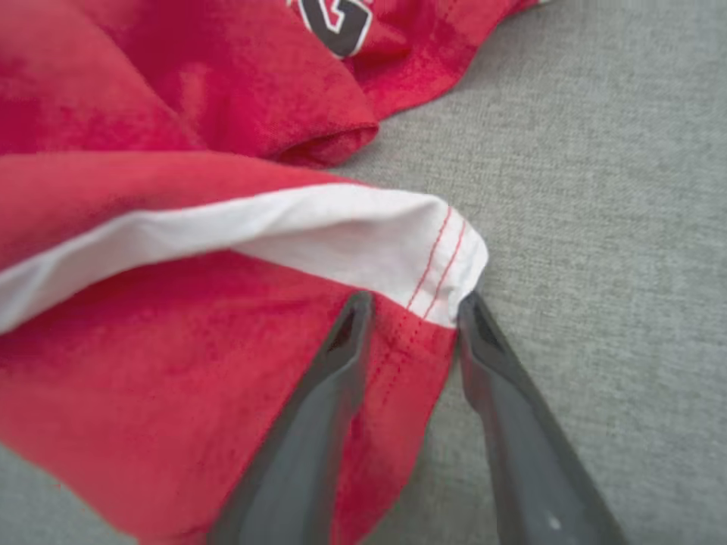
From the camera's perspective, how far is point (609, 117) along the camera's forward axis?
3.86 inches

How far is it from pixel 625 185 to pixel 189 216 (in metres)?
0.10

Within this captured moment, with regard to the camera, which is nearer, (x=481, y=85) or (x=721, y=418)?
(x=721, y=418)

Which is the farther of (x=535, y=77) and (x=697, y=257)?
(x=535, y=77)

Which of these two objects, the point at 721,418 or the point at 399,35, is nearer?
the point at 721,418

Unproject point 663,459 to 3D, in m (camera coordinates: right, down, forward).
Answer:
(0.066, 0.042, 0.075)

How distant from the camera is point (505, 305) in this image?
0.09m

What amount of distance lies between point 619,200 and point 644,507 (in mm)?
73

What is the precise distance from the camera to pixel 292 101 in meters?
0.10

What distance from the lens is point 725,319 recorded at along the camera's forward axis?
0.08 m

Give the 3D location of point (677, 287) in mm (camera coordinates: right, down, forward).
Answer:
(76, 4, 82)

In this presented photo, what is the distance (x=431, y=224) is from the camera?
94 millimetres

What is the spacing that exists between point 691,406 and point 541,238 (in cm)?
5.1

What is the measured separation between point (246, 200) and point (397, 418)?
2.56 inches

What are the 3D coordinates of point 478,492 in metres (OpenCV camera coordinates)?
(0.027, 0.052, 0.085)

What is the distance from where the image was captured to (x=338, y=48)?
0.342ft

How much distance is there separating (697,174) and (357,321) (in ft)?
0.31

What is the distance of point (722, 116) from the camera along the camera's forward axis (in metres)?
0.09

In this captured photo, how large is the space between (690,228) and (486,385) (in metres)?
0.07

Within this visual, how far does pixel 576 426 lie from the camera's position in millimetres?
82

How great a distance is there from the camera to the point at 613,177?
3.66 inches
